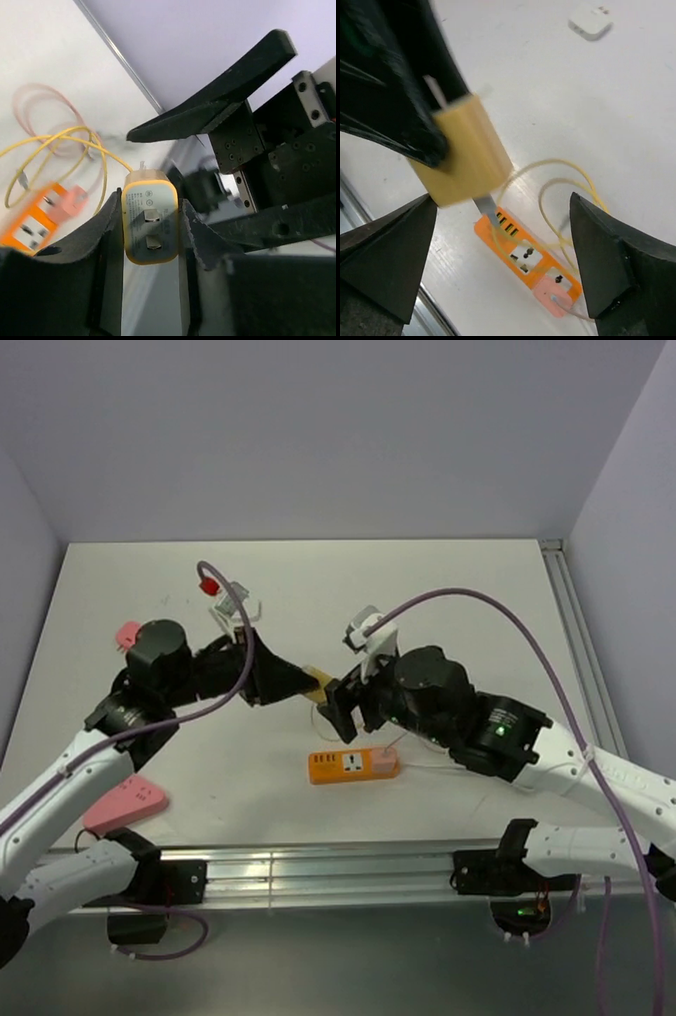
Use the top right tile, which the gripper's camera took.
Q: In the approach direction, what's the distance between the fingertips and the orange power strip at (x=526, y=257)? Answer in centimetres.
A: 5.6 centimetres
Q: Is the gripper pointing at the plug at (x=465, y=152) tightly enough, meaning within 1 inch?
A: nope
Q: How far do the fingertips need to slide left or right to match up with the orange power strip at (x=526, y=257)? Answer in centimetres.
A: 2.4 centimetres right
